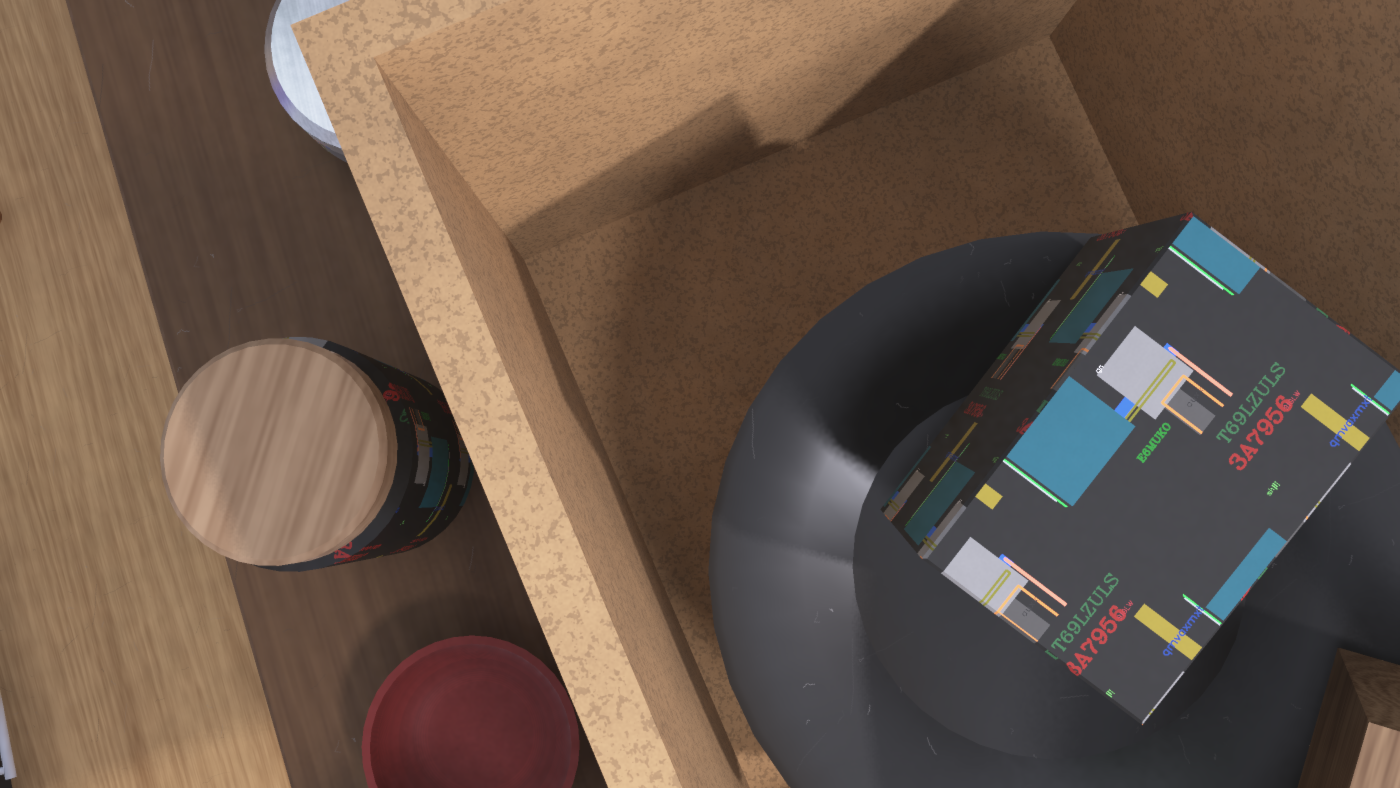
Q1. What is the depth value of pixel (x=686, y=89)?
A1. about 35.4 centimeters

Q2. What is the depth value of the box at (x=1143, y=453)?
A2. about 26.6 centimeters

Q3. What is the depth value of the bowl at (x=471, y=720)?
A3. about 45.1 centimeters

